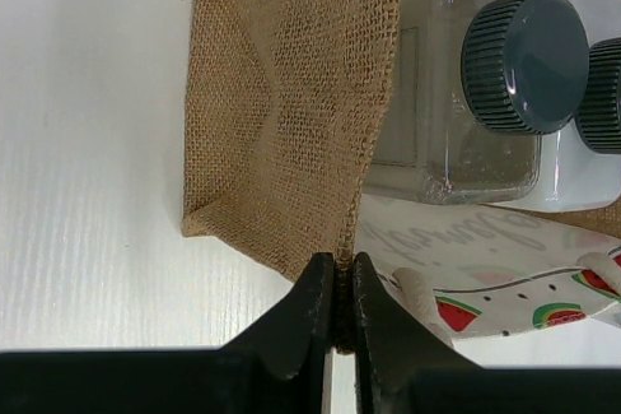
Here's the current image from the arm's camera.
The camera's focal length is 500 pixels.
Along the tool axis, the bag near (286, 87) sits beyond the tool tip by 0.060 m.
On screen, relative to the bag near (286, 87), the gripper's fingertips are lower.
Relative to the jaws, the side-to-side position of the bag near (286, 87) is 0.019 m to the left.
